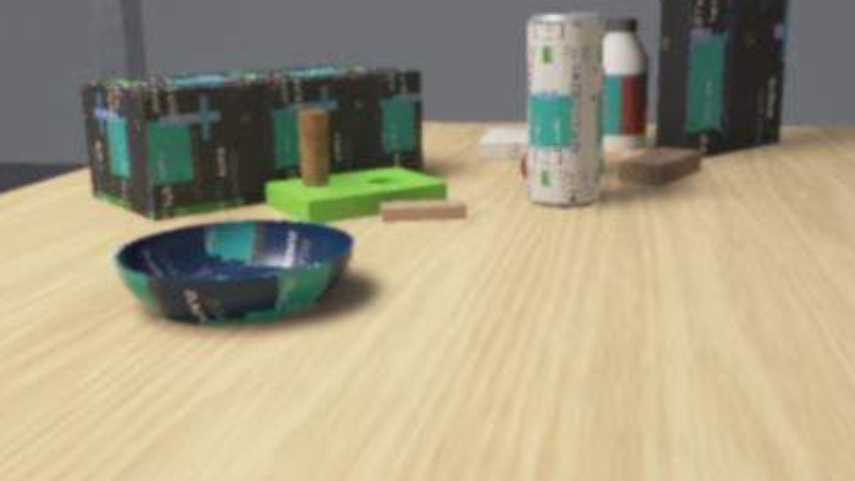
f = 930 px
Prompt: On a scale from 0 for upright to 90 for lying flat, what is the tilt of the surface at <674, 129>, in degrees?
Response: 0°

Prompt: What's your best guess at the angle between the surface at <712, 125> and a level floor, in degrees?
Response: 90°

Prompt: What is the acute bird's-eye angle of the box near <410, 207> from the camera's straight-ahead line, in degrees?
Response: 85°

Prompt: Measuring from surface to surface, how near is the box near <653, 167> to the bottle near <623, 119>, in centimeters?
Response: 9.2 centimeters

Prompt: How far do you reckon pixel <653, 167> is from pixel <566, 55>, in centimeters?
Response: 14.9 centimeters

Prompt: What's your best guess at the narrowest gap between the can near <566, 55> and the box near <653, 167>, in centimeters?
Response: 6.7 centimeters

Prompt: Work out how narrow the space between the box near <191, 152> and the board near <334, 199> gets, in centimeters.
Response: 0.8 centimeters

